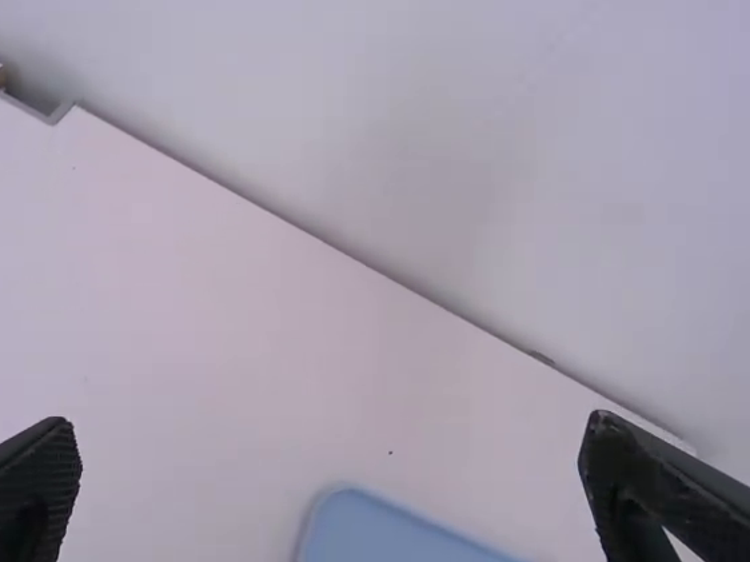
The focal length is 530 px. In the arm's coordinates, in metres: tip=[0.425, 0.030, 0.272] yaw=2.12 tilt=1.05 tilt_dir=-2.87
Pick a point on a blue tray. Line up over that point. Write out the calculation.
Blue tray: pixel (356, 529)
Spot straight below the gripper: (124, 528)
Offset right in the picture ≈ 0.167 m
Offset up in the picture ≈ 0.003 m
Picture right, in the arm's axes = (cos(yaw), sin(yaw)) = (cos(2.12), sin(2.12)) = (-0.522, 0.853)
Picture up, in the arm's axes = (-sin(yaw), cos(yaw)) = (-0.853, -0.522)
Move = offset right × picture right + offset up × picture up = 0.167 × (-0.522, 0.853) + 0.003 × (-0.853, -0.522) = (-0.090, 0.141) m
Target = tip + move = (0.425, 0.030) + (-0.090, 0.141) = (0.335, 0.171) m
Length of the move = √((-0.090)² + 0.141²) = 0.167 m
Lined up already (within 0.02 m)? 0.167 ≥ 0.02, so no
